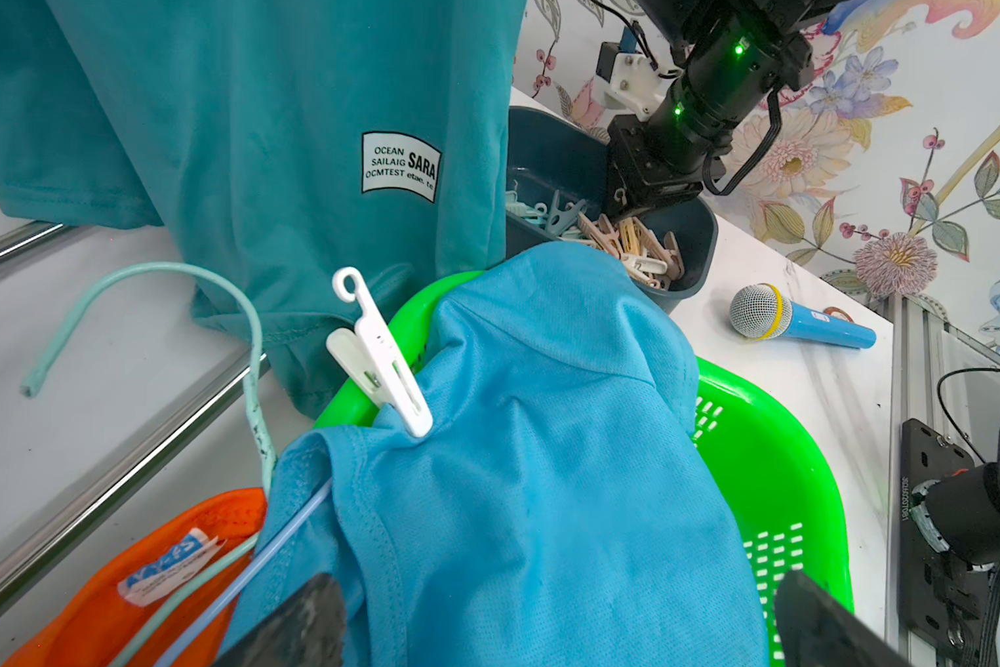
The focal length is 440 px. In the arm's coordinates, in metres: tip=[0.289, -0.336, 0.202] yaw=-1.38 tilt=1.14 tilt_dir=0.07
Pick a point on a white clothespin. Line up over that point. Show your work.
White clothespin: pixel (364, 349)
Going straight down, the gripper lands at: (497, 646)
Offset right in the picture ≈ -0.069 m
Offset up in the picture ≈ 0.096 m
Picture right, in the arm's axes = (cos(yaw), sin(yaw)) = (cos(-1.38), sin(-1.38)) = (0.190, -0.982)
Picture up, in the arm's axes = (-sin(yaw), cos(yaw)) = (0.982, 0.190)
Move = offset right × picture right + offset up × picture up = -0.069 × (0.190, -0.982) + 0.096 × (0.982, 0.190) = (0.081, 0.086) m
Target = tip + move = (0.289, -0.336) + (0.081, 0.086) = (0.370, -0.250) m
Distance to move = √(0.081² + 0.086²) = 0.118 m
Lined up to begin with (within 0.02 m)? 0.118 ≥ 0.02, so no
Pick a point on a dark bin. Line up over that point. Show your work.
Dark bin: pixel (556, 157)
Going straight down, the gripper lands at: (497, 646)
Offset right in the picture ≈ 0.034 m
Offset up in the picture ≈ 0.416 m
Picture right, in the arm's axes = (cos(yaw), sin(yaw)) = (cos(-1.38), sin(-1.38)) = (0.190, -0.982)
Picture up, in the arm's axes = (-sin(yaw), cos(yaw)) = (0.982, 0.190)
Move = offset right × picture right + offset up × picture up = 0.034 × (0.190, -0.982) + 0.416 × (0.982, 0.190) = (0.415, 0.046) m
Target = tip + move = (0.289, -0.336) + (0.415, 0.046) = (0.704, -0.290) m
Distance to move = √(0.415² + 0.046²) = 0.418 m
Lined up to begin with (within 0.02 m)? 0.418 ≥ 0.02, so no
